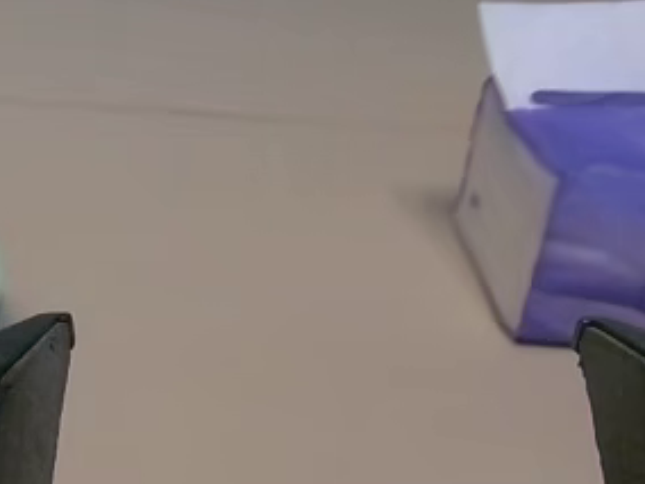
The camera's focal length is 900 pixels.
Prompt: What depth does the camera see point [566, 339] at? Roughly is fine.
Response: 0.28 meters

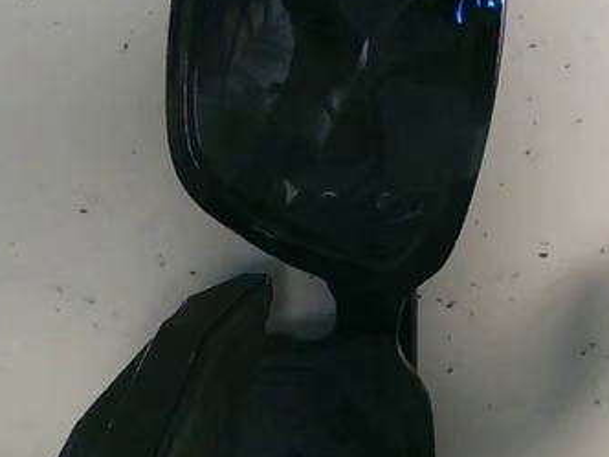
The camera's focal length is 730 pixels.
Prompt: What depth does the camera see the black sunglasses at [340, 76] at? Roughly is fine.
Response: 0.11 meters

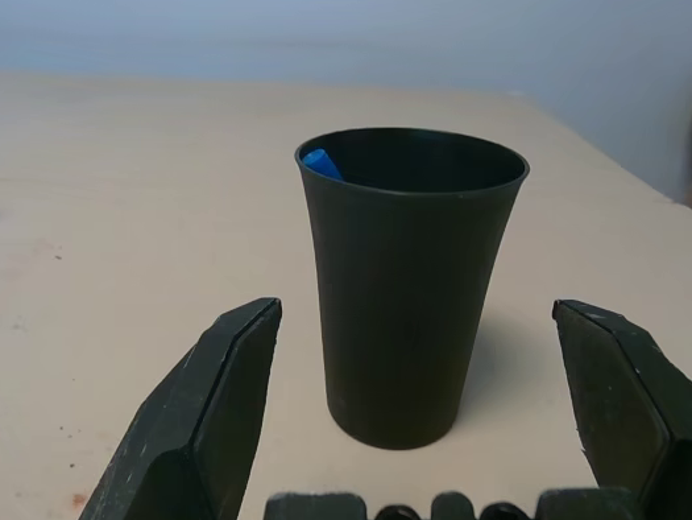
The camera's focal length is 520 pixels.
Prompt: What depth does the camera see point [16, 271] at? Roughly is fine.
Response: 0.33 meters

